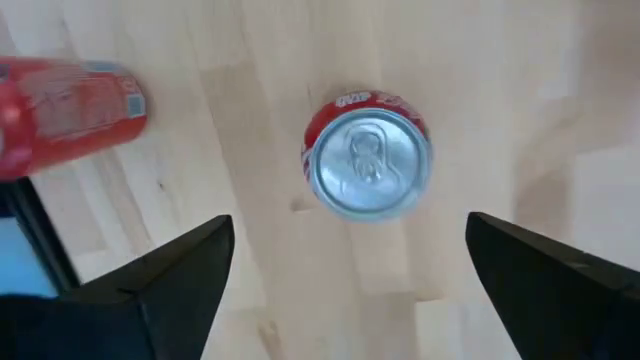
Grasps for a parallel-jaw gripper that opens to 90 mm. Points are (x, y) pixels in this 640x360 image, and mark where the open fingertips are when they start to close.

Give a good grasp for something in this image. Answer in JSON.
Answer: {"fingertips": [[290, 168], [440, 128]]}

